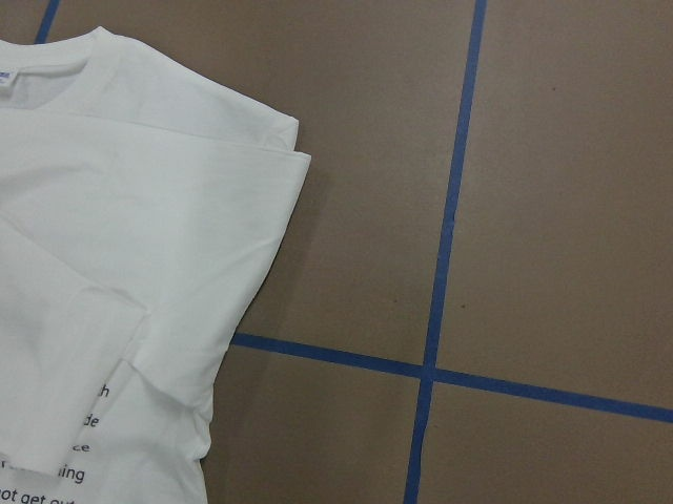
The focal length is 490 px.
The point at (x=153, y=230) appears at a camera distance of 40.6 centimeters.
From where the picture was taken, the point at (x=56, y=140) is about 42.8 centimeters away.
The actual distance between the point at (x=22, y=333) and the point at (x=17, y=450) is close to 8.8 centimeters.
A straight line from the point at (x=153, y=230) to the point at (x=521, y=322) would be 30.9 centimeters long.
